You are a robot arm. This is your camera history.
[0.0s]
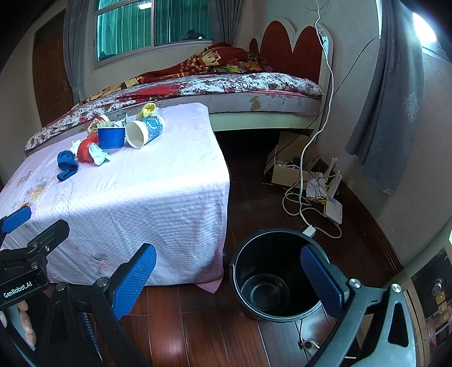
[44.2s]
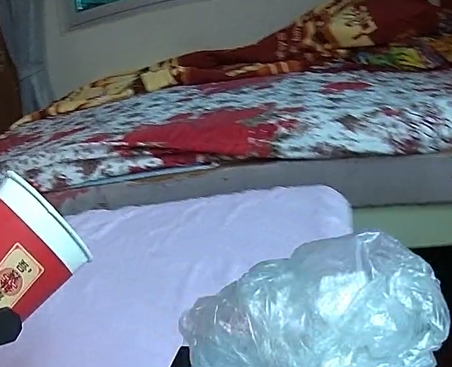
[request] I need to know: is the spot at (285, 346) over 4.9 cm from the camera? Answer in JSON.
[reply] {"result": true}
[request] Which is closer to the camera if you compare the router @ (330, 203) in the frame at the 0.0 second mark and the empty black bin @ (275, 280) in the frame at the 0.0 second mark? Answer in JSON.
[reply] {"result": "empty black bin"}
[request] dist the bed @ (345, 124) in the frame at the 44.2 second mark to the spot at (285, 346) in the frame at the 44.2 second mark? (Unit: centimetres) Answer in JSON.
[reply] {"result_cm": 66.5}
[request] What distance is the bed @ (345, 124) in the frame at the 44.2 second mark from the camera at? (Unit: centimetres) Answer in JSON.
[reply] {"result_cm": 70.5}
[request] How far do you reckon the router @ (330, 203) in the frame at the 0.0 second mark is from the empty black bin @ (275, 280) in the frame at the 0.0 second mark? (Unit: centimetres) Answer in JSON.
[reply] {"result_cm": 48.7}
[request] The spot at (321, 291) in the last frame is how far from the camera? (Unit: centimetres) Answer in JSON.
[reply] {"result_cm": 8.9}
